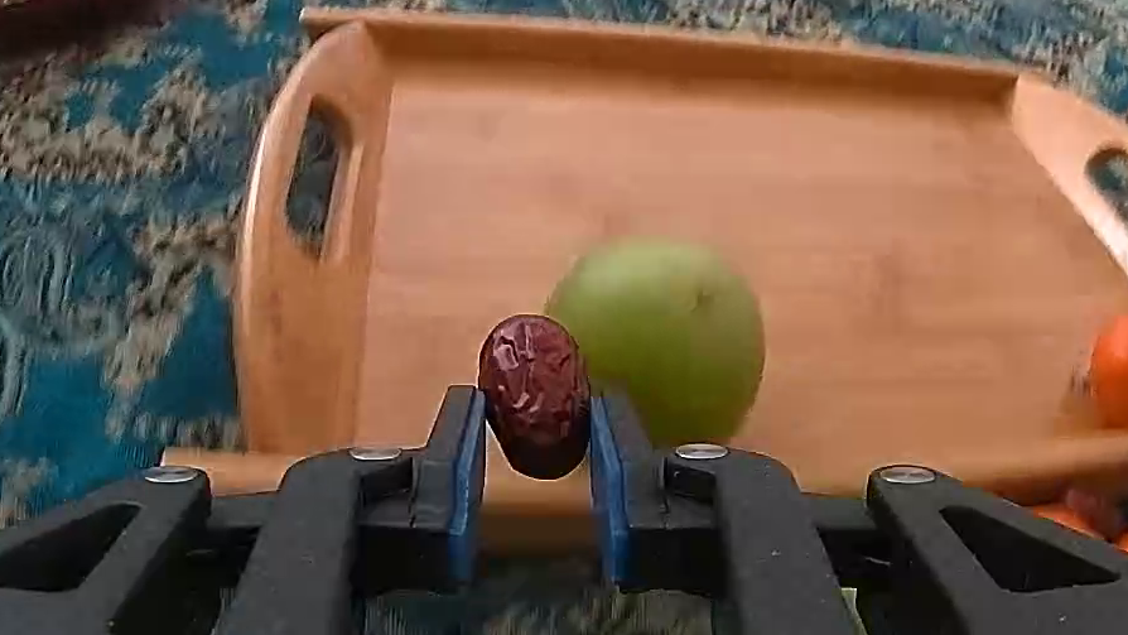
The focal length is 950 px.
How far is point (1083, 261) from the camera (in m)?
0.339
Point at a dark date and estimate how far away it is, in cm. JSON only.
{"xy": [531, 364], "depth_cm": 14.4}
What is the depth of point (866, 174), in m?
0.376
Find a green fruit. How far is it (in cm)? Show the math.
Position in the image: (664, 323)
Edges: (587, 253), (749, 408)
Size in pixels = sqrt((749 - 587)^2 + (408 - 253)^2) = 224 px
Physical size: about 5.4 cm
Distance = focal length * physical size / size in pixels = 950 * 5.4 / 224 = 22.9 cm
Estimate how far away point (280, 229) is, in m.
0.266
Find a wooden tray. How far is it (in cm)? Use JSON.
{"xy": [924, 237], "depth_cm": 34.2}
